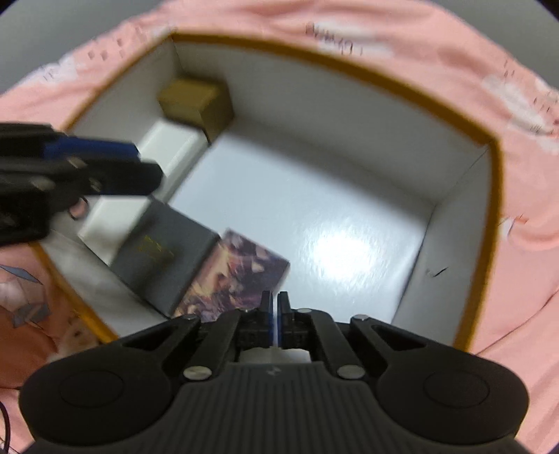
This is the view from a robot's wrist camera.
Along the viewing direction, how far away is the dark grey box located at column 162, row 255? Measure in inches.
7.5 in

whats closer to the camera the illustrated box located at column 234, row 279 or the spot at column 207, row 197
the illustrated box located at column 234, row 279

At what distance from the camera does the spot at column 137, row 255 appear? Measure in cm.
19.2 cm

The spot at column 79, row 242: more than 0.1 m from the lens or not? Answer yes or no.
yes

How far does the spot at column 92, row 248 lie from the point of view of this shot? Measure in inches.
7.7 in

